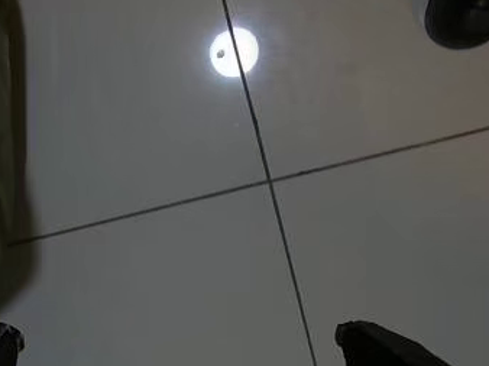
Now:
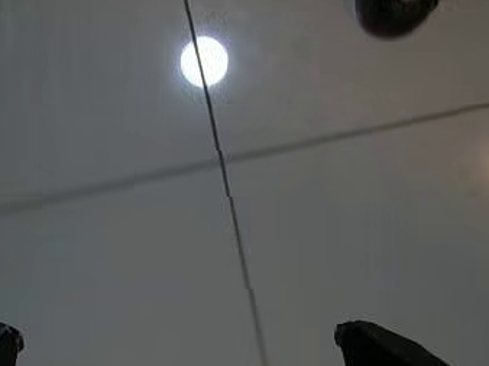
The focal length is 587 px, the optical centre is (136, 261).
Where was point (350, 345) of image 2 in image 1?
on the gripper
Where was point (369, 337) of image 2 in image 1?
on the gripper
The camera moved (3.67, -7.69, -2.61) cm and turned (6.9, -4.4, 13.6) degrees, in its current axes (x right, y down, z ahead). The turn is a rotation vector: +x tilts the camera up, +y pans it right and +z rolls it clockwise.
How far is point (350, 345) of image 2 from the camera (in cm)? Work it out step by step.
Match in image 1: it moves with the camera, so can't triangulate
Estimated depth ≈ 11.2 cm
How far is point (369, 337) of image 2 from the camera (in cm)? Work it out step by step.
Match in image 1: it moves with the camera, so can't triangulate
Estimated depth ≈ 10.4 cm
